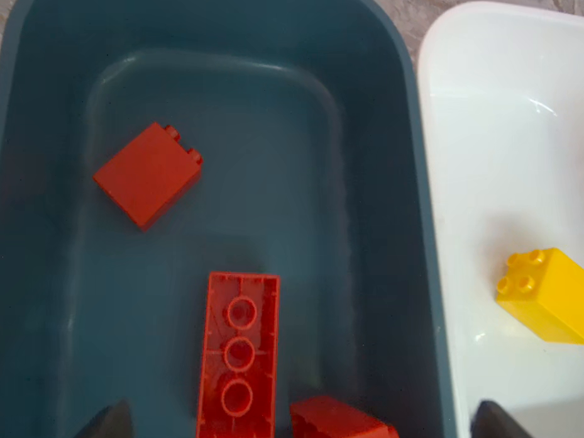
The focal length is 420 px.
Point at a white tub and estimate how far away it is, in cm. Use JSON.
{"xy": [556, 130], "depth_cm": 28.4}
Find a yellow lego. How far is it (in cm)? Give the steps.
Location: (552, 292)
Edges: (529, 328), (578, 266)
Size in the image = √((578 - 529)² + (328 - 266)²) = 79 px
Actual size ≈ 4.1 cm
Distance = focal length × actual size / size in the image = 420 × 4.1 / 79 = 21.8 cm
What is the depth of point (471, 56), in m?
0.25
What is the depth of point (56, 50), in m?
0.18
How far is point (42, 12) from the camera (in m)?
0.16
